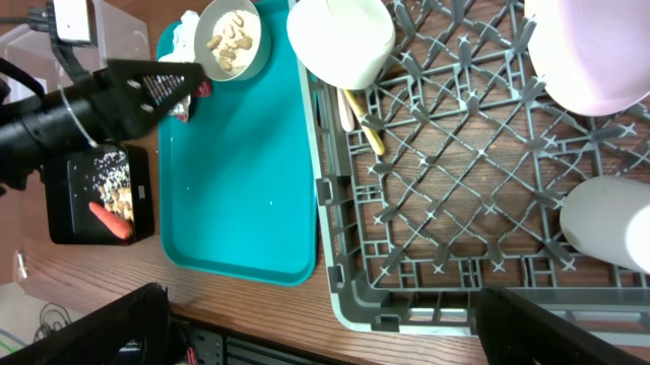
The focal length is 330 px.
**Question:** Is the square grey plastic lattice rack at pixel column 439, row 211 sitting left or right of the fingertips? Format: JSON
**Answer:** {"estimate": "right"}

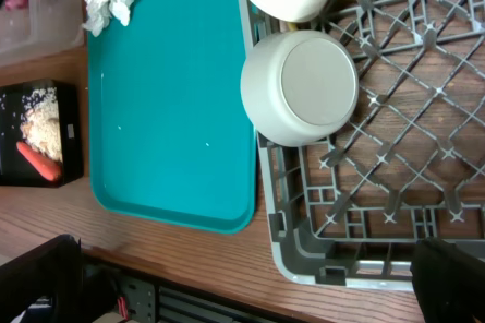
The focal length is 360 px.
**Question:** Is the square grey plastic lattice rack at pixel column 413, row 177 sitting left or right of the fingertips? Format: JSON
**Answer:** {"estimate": "right"}

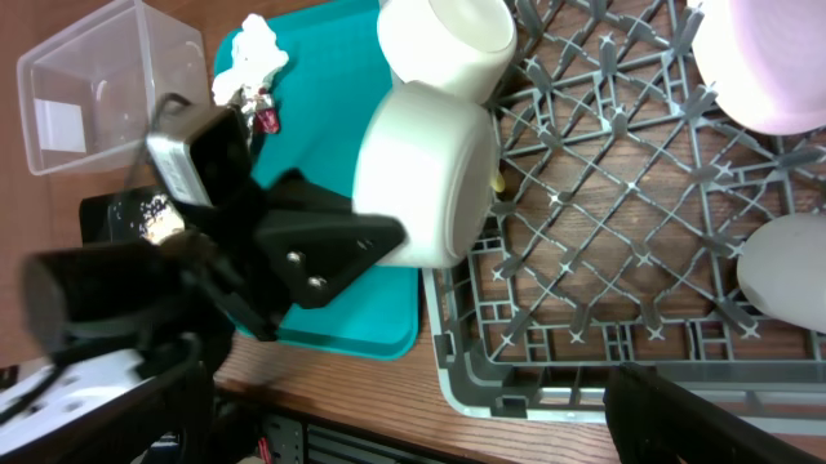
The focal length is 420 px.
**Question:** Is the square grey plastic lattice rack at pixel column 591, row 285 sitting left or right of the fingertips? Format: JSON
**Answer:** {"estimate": "right"}

